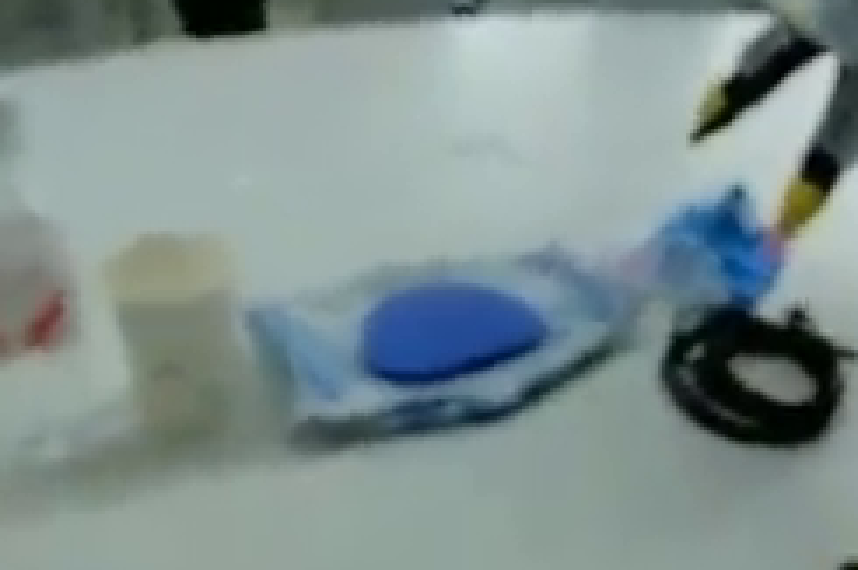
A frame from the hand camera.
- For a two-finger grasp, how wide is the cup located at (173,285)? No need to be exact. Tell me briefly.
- 5cm wide.
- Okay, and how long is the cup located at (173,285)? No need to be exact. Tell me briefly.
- It comes to about 10cm.
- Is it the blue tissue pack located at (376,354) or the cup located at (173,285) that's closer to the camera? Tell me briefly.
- Looks like the cup.
